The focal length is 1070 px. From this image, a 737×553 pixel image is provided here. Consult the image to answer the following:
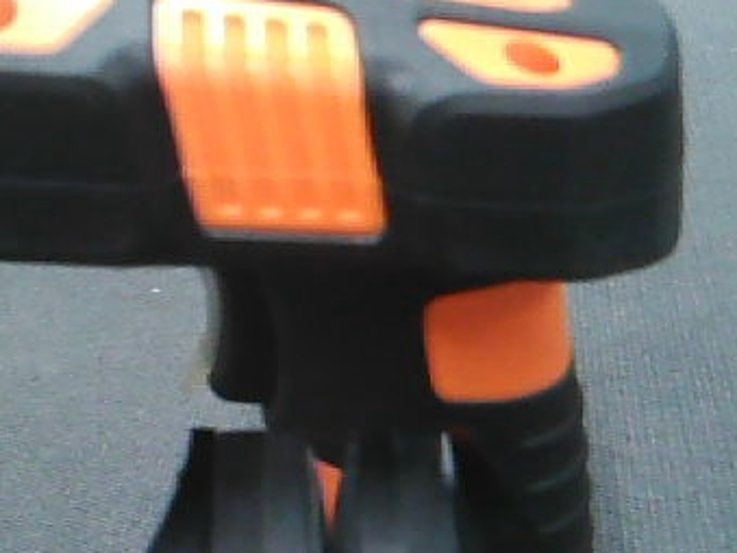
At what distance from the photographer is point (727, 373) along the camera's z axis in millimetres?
315

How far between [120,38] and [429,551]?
0.05 metres

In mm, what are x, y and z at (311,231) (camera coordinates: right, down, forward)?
(-5, -4, 101)

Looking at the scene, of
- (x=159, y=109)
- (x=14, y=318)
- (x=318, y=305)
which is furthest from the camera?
(x=14, y=318)

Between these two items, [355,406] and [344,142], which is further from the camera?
[355,406]

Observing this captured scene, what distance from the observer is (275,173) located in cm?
9.6

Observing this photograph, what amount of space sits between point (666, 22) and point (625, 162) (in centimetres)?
1.8

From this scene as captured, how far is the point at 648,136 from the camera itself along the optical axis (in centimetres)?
10.1

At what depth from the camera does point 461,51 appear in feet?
0.32

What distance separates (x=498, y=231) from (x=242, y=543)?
36mm

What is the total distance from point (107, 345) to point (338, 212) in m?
0.28

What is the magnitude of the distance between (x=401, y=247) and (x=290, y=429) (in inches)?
1.52

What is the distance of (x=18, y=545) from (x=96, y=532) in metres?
0.02

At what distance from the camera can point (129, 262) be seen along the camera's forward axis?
100mm

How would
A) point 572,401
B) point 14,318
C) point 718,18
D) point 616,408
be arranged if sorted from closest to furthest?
point 572,401
point 616,408
point 14,318
point 718,18

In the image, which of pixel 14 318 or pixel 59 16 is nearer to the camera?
pixel 59 16

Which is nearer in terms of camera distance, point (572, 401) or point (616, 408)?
point (572, 401)

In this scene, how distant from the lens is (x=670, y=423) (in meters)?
0.30

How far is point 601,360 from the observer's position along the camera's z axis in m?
0.33

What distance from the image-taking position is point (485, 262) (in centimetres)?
10.3

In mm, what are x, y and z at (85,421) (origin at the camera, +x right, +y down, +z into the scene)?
(-87, 44, 330)

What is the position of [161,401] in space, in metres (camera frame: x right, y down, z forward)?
(-0.064, 0.039, 0.332)

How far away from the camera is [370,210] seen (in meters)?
0.10
